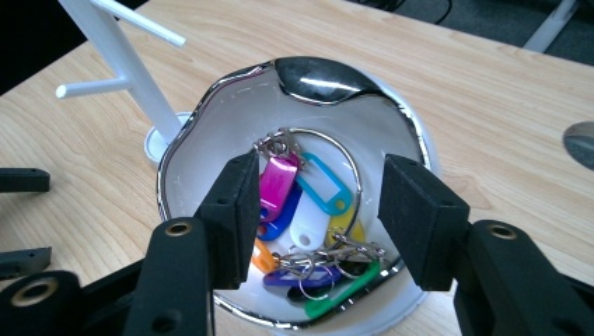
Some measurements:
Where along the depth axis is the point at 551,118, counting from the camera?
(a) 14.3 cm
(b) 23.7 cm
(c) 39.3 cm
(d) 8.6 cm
(b)
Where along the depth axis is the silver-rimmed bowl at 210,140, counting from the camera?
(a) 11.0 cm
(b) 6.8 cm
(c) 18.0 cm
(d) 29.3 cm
(c)
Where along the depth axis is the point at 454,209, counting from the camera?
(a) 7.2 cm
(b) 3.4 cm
(a)
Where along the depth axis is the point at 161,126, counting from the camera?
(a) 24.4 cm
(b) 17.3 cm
(a)
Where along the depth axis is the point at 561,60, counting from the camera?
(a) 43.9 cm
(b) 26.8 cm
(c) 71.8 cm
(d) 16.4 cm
(b)
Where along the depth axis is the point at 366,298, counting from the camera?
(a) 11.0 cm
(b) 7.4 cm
(a)
